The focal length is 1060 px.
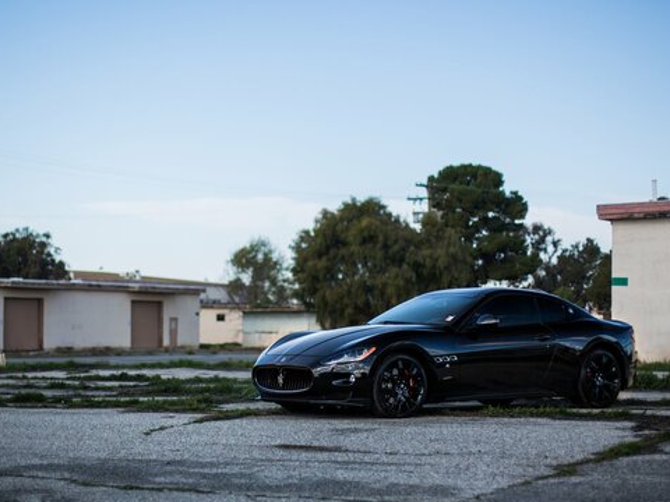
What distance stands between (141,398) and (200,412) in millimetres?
3585

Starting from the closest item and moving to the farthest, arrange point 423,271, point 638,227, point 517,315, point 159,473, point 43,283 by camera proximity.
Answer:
point 159,473 → point 517,315 → point 638,227 → point 43,283 → point 423,271

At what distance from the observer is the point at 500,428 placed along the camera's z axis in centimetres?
919

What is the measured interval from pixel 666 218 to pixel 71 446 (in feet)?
68.8

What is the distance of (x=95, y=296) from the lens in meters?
60.4

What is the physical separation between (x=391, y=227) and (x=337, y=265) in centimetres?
452

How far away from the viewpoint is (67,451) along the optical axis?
823cm

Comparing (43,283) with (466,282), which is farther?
(466,282)

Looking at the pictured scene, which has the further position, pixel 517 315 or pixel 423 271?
pixel 423 271

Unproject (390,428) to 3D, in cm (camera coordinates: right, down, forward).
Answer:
(49, 158, 939)

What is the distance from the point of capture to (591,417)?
1020 cm

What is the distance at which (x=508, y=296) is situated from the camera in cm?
1203

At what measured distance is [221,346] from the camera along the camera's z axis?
228ft

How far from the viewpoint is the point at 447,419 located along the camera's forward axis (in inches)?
405

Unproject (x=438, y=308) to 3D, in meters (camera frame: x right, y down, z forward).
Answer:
(1.16, 0.64, 11.78)

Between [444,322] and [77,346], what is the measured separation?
50.4 m

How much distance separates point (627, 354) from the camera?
41.2 feet

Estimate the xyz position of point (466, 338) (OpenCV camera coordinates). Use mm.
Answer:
(1407, 931, 11313)

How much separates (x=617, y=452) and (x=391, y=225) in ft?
213

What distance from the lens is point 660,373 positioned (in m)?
20.6

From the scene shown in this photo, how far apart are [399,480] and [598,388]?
6011mm

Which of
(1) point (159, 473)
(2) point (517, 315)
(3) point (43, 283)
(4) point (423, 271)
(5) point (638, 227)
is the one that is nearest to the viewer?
(1) point (159, 473)

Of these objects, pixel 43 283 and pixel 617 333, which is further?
pixel 43 283
